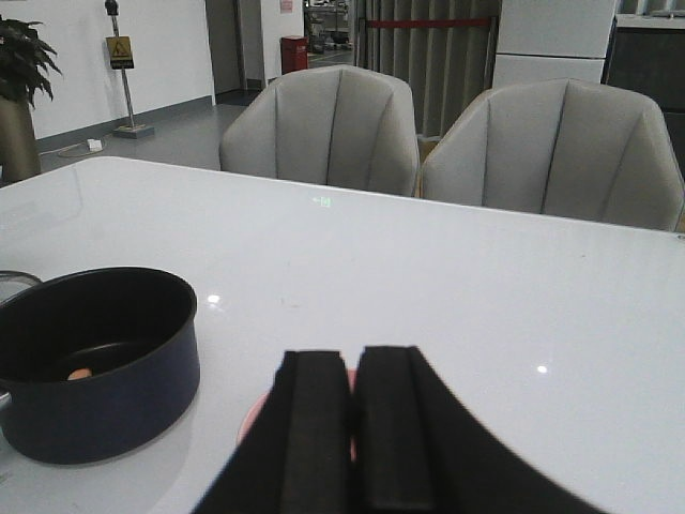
How far off is the spot at (x=228, y=214) from whoever took this picture? In centimetres, please.

86.0 centimetres.

Would you say the spot at (x=482, y=332) is behind the spot at (x=455, y=471), depth-wise, from the camera's view? Answer yes or no.

Yes.

As seen in the photo, which lies farther from the camera: the spot at (x=405, y=193) or the spot at (x=672, y=262)?

The spot at (x=405, y=193).

which is deeper the spot at (x=571, y=288) or the spot at (x=412, y=153)

The spot at (x=412, y=153).

Using depth, how far is the spot at (x=672, y=262) from the spot at (x=482, y=332)? In centimetres, please.

32.8 centimetres.

What's the distance between the spot at (x=228, y=214) and the spot at (x=412, y=153)? In centimetres, please.

43.6 centimetres.

